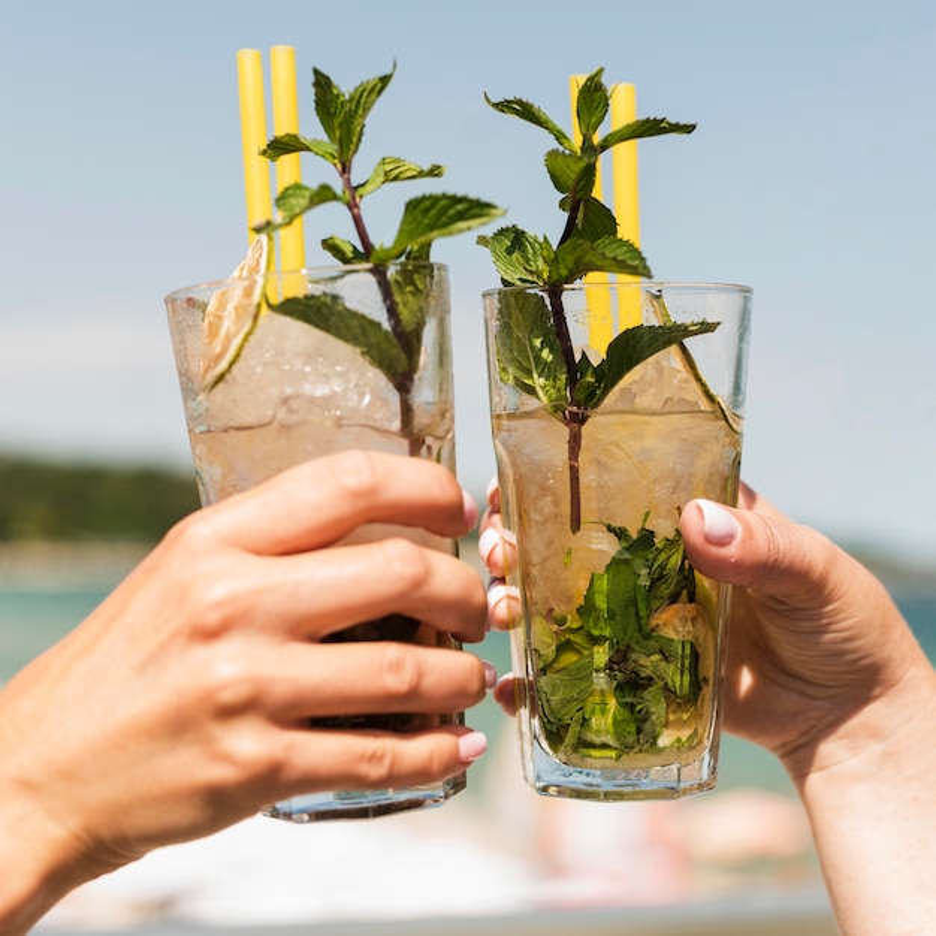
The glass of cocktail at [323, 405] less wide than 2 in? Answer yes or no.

no

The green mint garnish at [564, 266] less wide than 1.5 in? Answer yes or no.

no

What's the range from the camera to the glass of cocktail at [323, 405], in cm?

50.4 cm, roughly.

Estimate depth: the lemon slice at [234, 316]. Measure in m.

Looks like 0.503 m.

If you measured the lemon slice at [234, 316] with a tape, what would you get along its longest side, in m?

I make the lemon slice at [234, 316] about 0.045 m.

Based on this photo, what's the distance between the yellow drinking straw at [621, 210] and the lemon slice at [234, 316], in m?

That's roughly 0.135 m.

